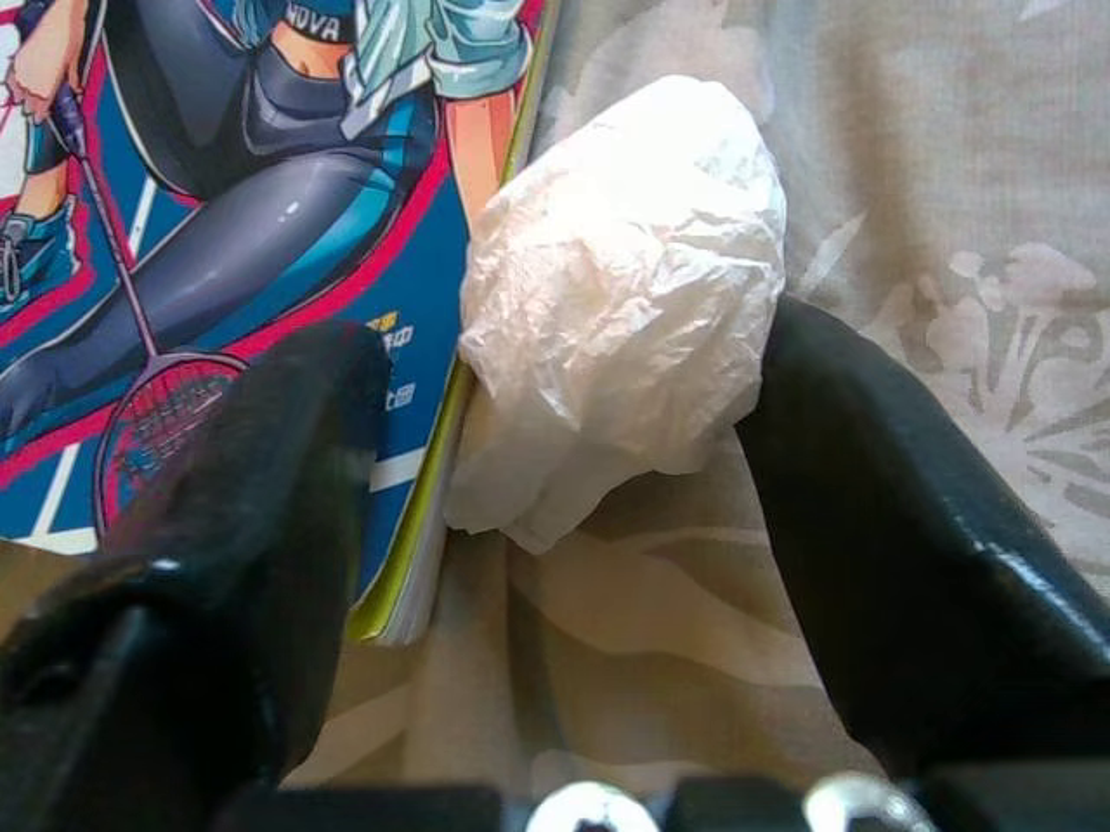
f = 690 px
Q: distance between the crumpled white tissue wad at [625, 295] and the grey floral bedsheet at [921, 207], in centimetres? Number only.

7

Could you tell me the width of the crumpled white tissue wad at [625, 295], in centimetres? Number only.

4

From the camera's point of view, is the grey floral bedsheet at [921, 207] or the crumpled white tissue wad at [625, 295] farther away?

grey floral bedsheet

